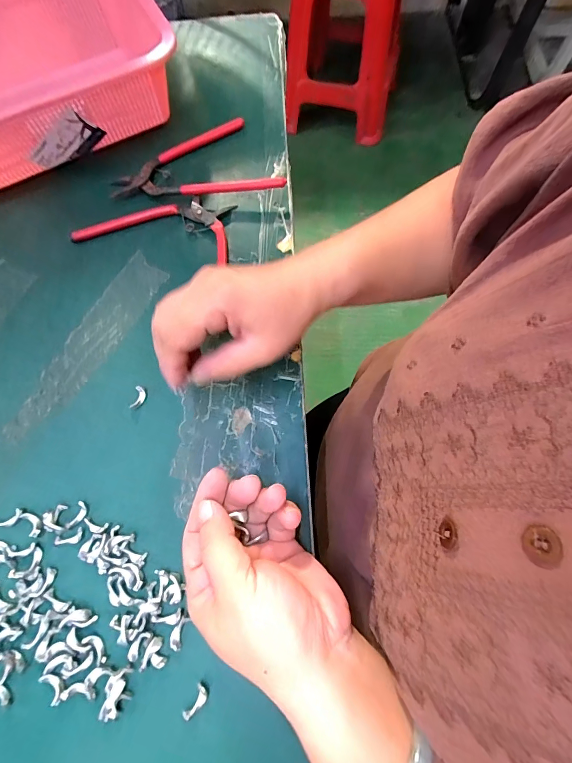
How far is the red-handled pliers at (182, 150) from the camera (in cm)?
35.1
